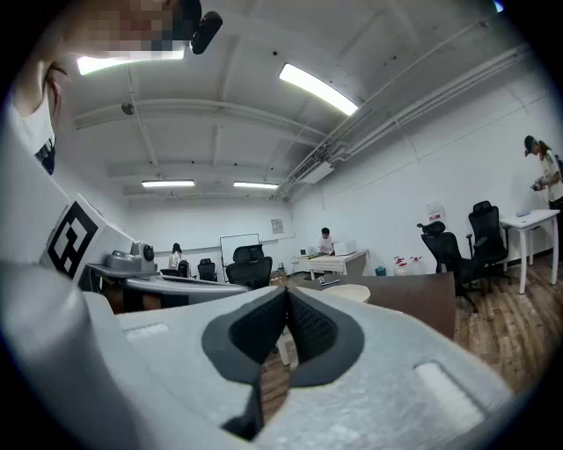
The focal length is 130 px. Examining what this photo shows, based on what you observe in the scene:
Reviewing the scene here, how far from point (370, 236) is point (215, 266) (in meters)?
4.51

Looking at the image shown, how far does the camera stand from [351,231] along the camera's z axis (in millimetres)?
3368

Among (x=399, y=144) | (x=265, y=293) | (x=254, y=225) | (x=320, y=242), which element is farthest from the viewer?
(x=254, y=225)

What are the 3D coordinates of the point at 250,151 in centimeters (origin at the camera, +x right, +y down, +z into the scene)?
(-90.4, -186.6, 328.4)

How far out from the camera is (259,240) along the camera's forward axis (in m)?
4.84

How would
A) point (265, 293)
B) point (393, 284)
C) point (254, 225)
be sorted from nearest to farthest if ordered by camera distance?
point (265, 293), point (393, 284), point (254, 225)

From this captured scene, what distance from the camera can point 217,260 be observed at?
3.97m

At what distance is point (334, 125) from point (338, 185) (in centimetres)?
167.6

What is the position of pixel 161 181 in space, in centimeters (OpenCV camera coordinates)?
(-277.8, -90.2, 233.5)

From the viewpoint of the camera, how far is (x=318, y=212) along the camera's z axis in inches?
177.03

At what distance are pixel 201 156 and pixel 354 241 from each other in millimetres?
4369

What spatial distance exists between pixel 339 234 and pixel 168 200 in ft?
18.25

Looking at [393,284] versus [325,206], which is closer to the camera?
[393,284]

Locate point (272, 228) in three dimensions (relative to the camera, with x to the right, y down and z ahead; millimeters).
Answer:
(-466, 305, 5249)

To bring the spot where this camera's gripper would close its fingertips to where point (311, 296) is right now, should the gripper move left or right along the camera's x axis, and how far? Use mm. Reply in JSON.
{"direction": "right", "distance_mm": 27}

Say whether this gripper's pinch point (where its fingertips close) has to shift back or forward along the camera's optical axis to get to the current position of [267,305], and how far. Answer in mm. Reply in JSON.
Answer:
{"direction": "back", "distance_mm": 27}

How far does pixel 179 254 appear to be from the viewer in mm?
2619

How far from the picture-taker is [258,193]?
5068 mm

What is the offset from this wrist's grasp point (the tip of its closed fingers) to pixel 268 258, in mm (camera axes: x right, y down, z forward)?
(-169, 380, 1391)

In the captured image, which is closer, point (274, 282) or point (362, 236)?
point (362, 236)

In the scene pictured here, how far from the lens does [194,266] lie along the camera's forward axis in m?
3.57

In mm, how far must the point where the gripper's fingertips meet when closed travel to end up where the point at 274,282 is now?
4550

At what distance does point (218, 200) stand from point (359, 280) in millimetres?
4784

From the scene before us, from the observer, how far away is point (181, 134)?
2.15m

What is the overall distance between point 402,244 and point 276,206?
456.6 centimetres

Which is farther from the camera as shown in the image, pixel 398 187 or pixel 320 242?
pixel 320 242

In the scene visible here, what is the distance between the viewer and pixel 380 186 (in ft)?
8.68
